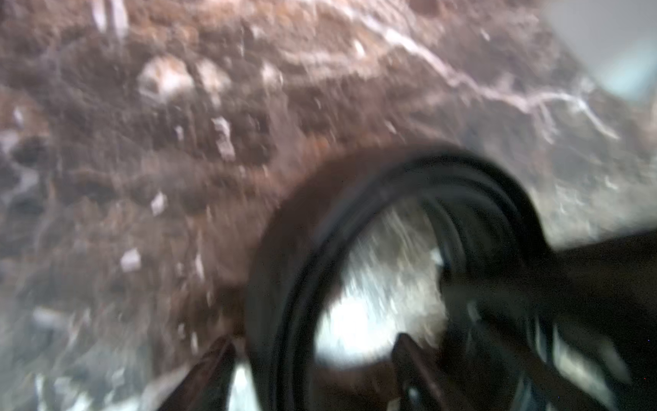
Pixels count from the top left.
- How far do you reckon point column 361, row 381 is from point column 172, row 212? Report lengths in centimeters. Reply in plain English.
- The distance of point column 361, row 381 from point column 172, row 212 is about 10.7 cm.
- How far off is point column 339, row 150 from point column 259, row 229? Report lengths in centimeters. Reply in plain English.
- The vector from point column 259, row 229 to point column 339, row 150 has a length of 4.4 cm.
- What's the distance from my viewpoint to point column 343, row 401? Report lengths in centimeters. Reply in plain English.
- Judging by eye, point column 343, row 401 is 11.9 cm from the camera.
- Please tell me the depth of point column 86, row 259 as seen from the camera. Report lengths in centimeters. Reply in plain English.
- Seen from the camera, point column 86, row 259 lies at a depth of 7.9 cm.
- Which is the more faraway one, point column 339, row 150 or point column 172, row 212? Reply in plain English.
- When point column 339, row 150 and point column 172, row 212 are compared by camera distance, the farther is point column 339, row 150.
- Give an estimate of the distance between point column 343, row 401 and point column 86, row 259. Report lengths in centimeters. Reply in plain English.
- From point column 343, row 401 to point column 86, row 259 it is 11.5 cm.
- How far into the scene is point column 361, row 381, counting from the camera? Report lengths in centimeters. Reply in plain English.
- Measured from the camera, point column 361, row 381 is 12.2 cm away.
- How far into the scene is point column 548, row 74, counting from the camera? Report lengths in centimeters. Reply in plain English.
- Looking through the camera, point column 548, row 74 is about 14.6 cm away.
